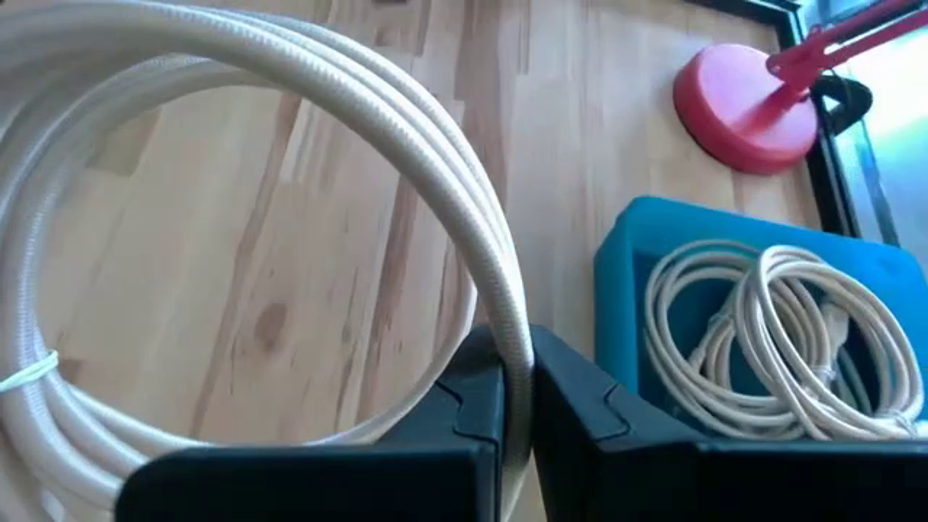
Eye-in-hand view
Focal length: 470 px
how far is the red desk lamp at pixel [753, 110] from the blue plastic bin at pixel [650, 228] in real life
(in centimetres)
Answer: 20.1cm
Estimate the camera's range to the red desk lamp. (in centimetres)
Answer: 45.5cm
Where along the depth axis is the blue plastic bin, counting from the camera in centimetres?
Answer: 36.7cm
